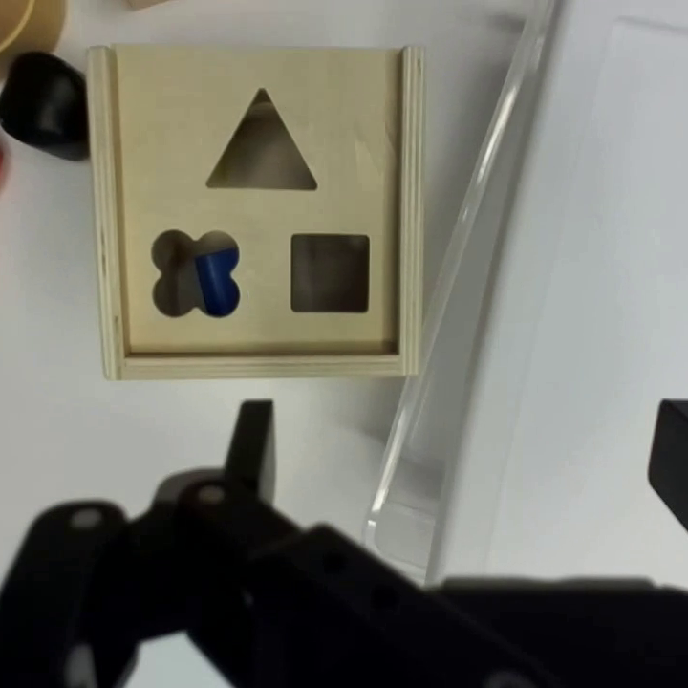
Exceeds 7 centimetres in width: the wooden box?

yes

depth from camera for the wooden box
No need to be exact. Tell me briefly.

In camera coordinates, the wooden box has a depth of 31 centimetres.

